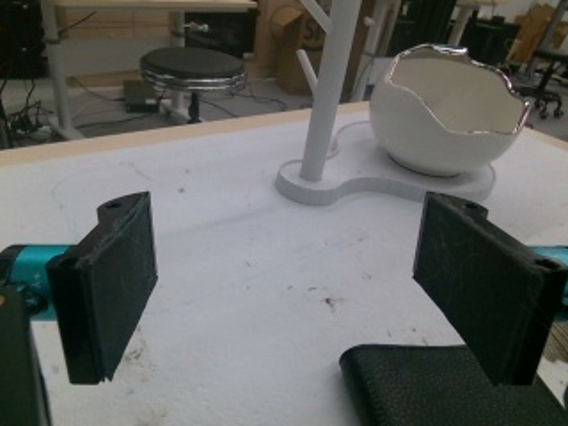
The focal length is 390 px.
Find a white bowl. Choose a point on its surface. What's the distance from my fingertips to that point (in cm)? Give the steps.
Where the fingertips would meet: at (285, 238), depth ≈ 11.4 cm
White bowl: at (449, 110), depth ≈ 40.6 cm
Forward = object depth − fingertip depth = 40.6 − 11.4 = 29.2 cm
Right of the fingertips ≈ 20.0 cm
Down from the fingertips ≈ -11.6 cm
Straight-line distance = √(forward² + right² + down²) = √(29.2² + 20.0² + (-11.6)²) = 37.2 cm
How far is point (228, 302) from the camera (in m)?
0.227
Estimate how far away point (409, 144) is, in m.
0.347
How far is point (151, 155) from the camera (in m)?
0.367
